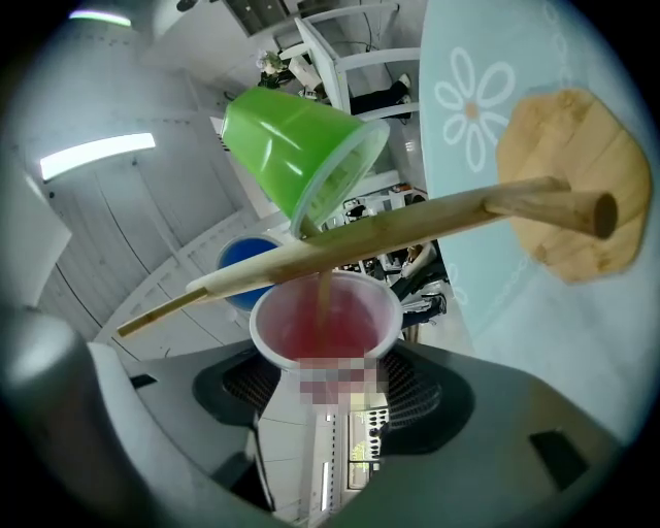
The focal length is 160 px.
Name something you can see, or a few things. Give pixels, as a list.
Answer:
- tree (411, 233)
- red cup (325, 320)
- green cup (299, 156)

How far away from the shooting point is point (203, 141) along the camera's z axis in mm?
1911

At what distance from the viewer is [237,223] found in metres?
2.609

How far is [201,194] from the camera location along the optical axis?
6.233 feet

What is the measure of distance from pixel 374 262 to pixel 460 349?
206.8 centimetres

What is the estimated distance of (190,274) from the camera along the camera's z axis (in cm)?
154.7

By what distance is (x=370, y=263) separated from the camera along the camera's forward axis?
3.092 meters

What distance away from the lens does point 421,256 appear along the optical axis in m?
0.938

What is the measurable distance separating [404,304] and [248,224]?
3033 mm

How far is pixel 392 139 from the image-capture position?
1914mm

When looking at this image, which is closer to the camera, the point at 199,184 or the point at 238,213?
the point at 199,184

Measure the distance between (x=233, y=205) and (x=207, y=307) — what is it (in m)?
1.896

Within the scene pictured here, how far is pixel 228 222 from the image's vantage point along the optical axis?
218.7 cm

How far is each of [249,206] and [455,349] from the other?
414.2cm

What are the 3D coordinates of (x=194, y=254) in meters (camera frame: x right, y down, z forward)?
(-1.744, -0.100, 1.670)

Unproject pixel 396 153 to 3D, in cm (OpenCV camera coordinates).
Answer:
(104.8, -166.9, 199.8)

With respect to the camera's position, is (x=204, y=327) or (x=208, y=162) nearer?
(x=204, y=327)

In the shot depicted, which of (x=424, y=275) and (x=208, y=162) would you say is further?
(x=208, y=162)
